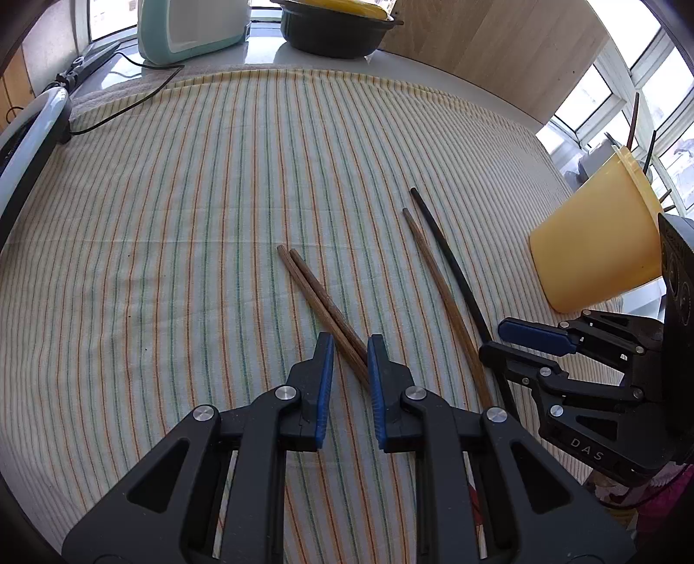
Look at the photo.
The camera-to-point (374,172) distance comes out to 190 millimetres.
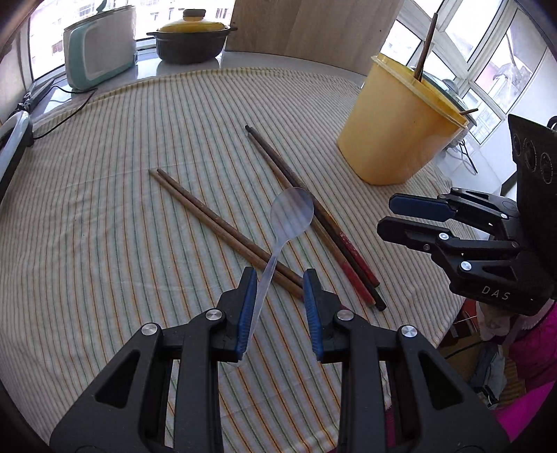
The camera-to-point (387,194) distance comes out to 255 millimetres.
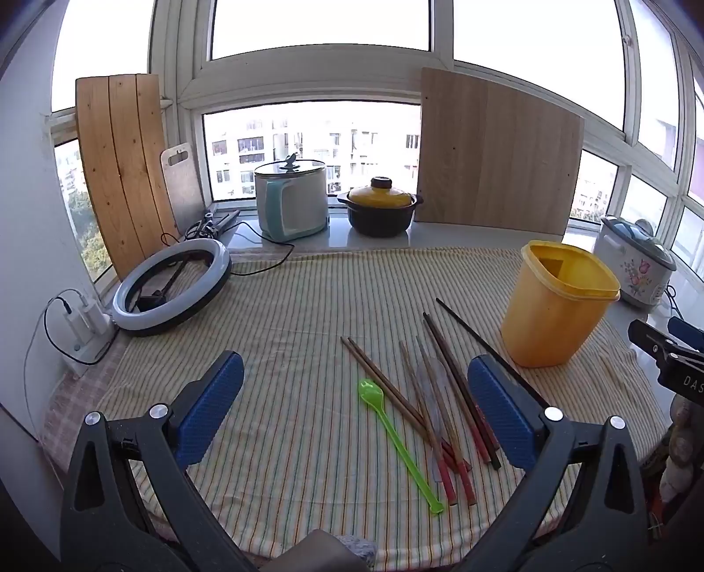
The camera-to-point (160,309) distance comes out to 315 millimetres.
